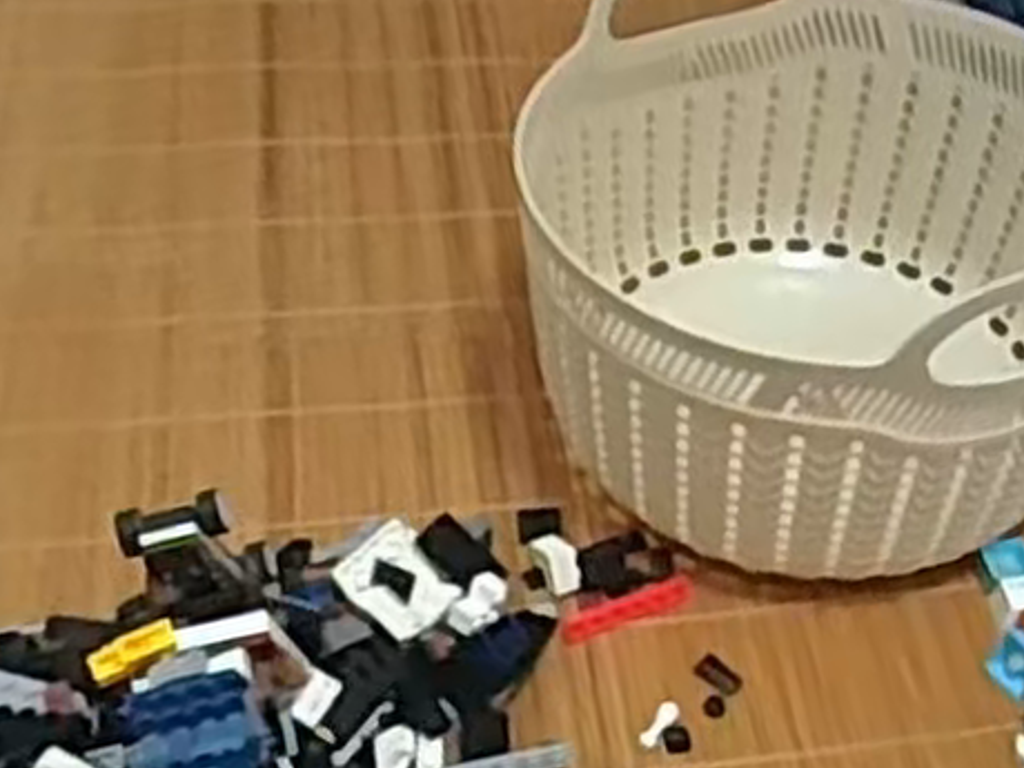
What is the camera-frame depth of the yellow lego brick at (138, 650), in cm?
47.6
